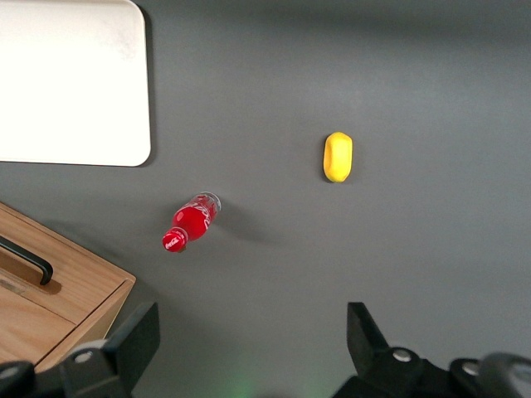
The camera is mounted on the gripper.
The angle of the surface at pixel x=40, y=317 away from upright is 1°.
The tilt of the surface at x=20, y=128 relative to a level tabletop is 0°.
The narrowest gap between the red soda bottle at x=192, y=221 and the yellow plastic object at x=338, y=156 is 189 mm.
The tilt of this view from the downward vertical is 14°.
